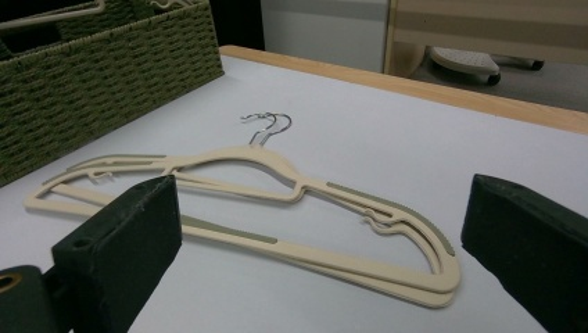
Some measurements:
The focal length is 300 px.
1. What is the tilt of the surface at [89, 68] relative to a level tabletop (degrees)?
90
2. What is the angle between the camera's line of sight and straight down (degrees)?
50
